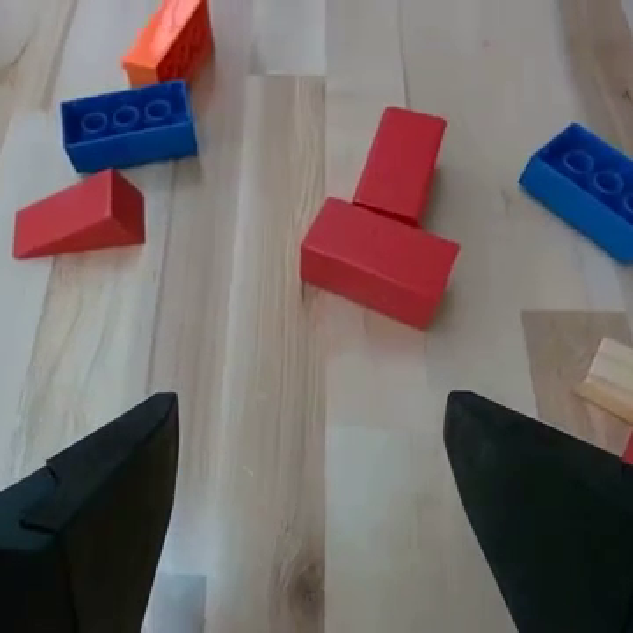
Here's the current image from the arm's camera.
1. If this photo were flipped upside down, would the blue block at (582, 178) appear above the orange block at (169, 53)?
yes
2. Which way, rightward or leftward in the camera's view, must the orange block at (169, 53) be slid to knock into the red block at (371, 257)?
rightward
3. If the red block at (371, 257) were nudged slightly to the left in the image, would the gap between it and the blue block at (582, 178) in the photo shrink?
no
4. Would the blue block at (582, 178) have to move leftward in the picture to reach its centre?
yes
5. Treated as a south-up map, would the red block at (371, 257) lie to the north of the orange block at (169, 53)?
yes
